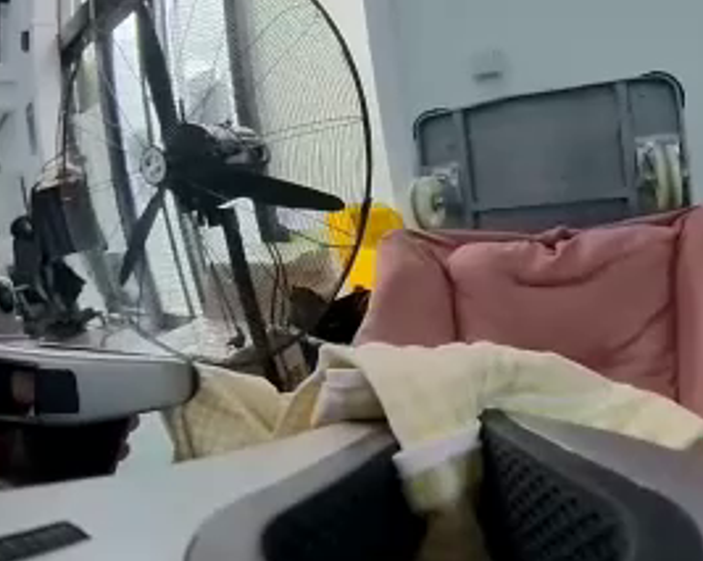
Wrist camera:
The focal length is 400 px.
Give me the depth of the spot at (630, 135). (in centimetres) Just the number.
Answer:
70.0
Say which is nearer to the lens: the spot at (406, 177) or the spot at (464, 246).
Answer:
spot at (464, 246)
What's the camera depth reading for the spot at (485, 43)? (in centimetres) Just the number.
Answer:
99.1
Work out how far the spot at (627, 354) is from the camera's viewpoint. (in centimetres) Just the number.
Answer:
50.8
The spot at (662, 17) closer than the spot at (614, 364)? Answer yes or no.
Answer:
no
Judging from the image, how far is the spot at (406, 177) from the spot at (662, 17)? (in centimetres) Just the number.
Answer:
91.4
